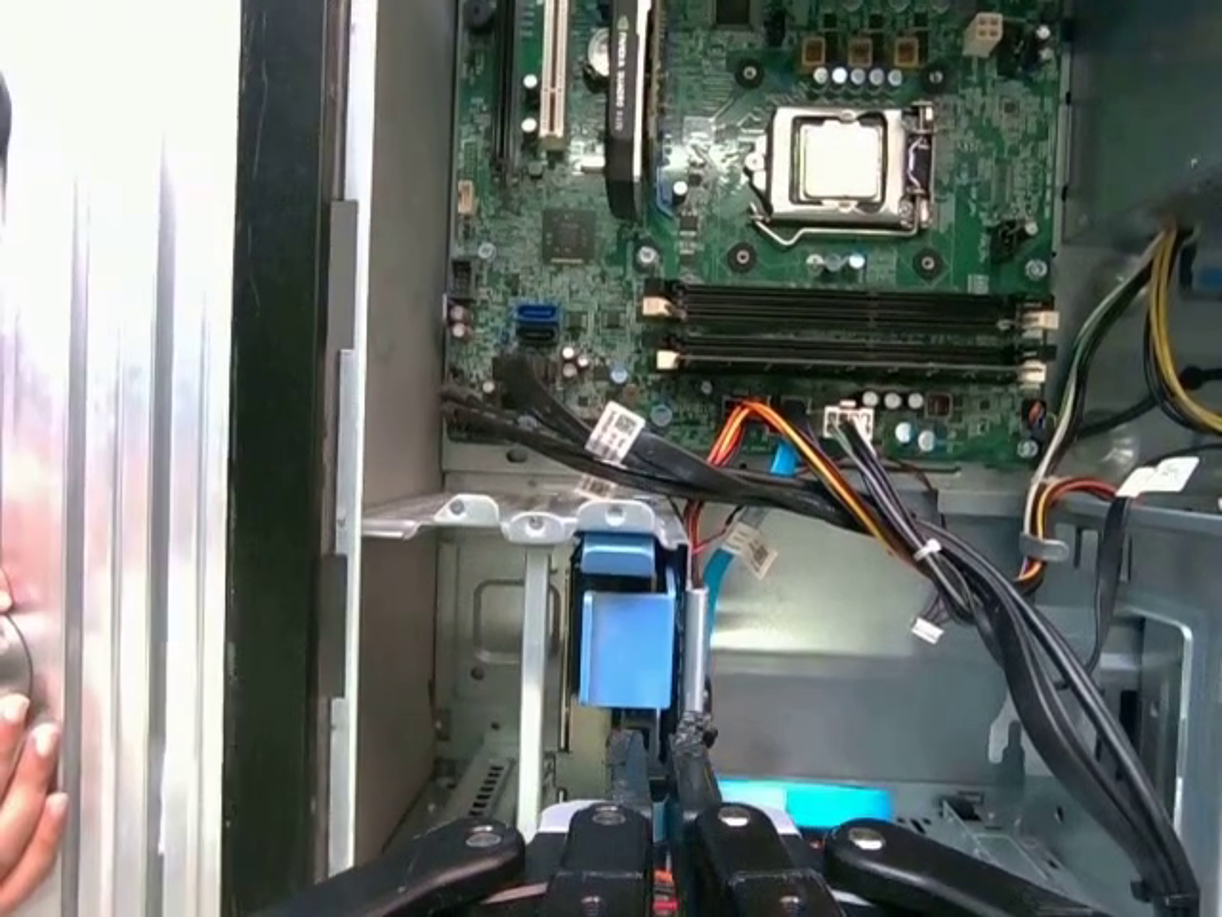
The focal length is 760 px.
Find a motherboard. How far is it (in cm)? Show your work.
Position in the image: (783, 201)
Edges: (456, 214), (1055, 234)
Size in pixels = sqrt((1055 - 456)^2 + (234 - 214)^2) = 599 px
Real size: about 24.2 cm
Distance from the camera = focal length * real size / size in pixels = 760 * 24.2 / 599 = 30.7 cm
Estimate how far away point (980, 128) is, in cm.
30.2
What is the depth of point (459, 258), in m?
0.304
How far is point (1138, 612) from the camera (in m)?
0.242
